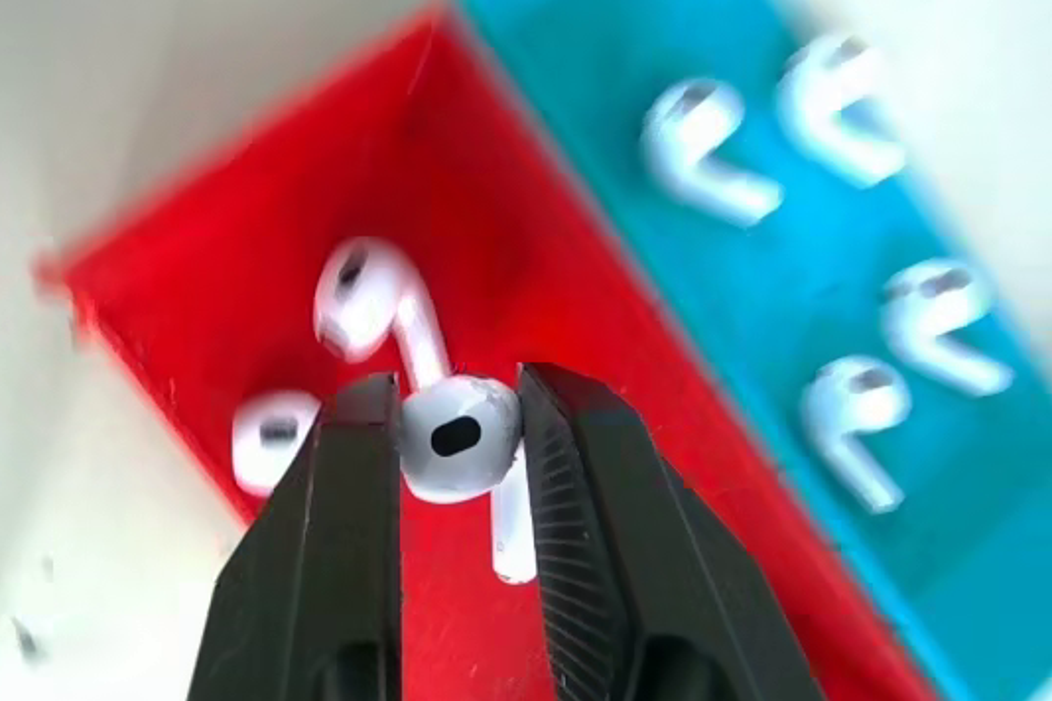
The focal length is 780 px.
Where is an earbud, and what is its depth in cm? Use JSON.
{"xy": [857, 394], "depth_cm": 16.9}
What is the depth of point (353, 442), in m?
0.078
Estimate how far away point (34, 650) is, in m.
0.156
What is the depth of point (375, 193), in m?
0.160
